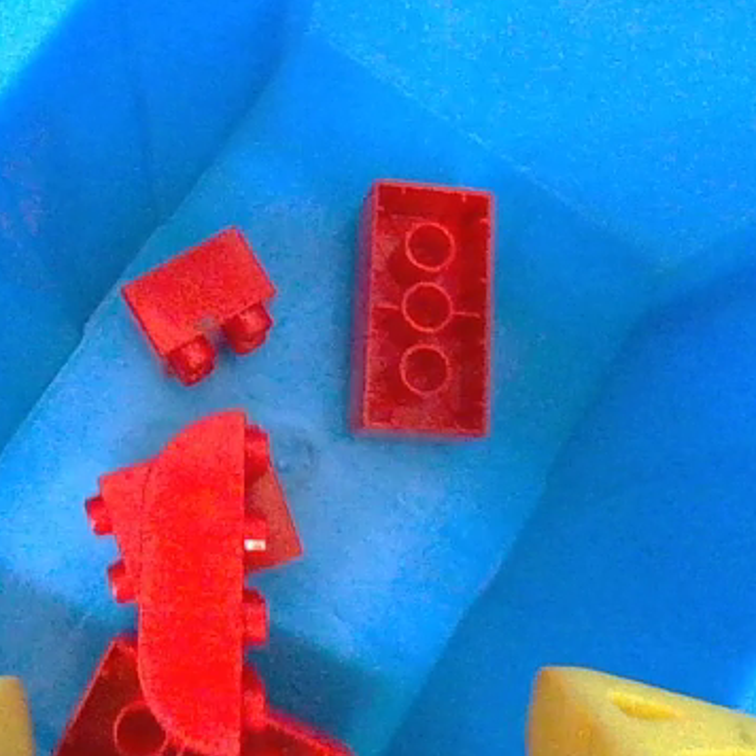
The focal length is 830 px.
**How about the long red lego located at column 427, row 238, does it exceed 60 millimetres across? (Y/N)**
N

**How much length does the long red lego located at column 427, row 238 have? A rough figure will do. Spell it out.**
sixty-five millimetres

